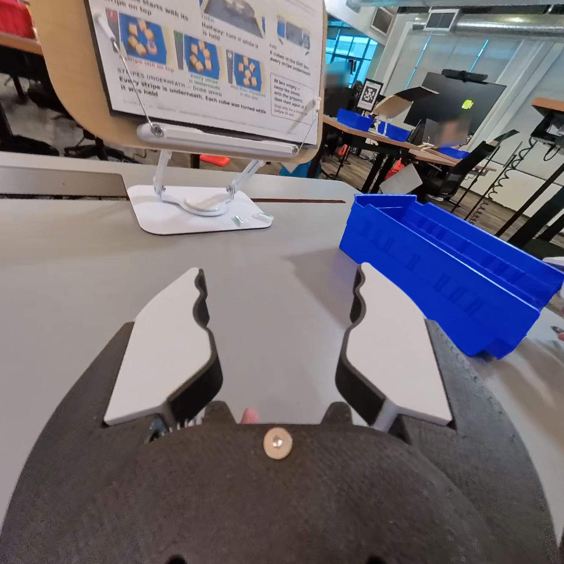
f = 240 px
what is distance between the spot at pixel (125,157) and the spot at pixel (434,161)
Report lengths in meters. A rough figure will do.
About 3.15 metres.

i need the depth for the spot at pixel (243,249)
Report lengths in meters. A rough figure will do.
About 0.38 metres.

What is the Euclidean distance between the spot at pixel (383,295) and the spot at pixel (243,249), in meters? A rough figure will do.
About 0.30 metres.

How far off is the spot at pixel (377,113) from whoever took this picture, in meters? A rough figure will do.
About 2.33 metres.

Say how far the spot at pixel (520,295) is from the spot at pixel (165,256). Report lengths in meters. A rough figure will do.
About 0.57 metres.

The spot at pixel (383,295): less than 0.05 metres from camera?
No.

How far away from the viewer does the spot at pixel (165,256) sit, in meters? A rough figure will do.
About 0.32 metres.

